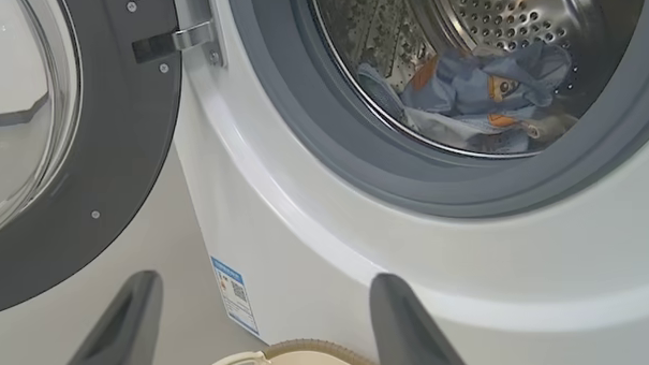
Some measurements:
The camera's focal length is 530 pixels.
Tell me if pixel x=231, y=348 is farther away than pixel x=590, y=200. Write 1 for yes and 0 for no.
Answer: 1
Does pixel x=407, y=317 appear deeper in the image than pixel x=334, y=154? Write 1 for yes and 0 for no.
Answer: 0
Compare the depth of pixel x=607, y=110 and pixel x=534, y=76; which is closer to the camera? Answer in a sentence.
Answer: Pixel x=607, y=110 is nearer.
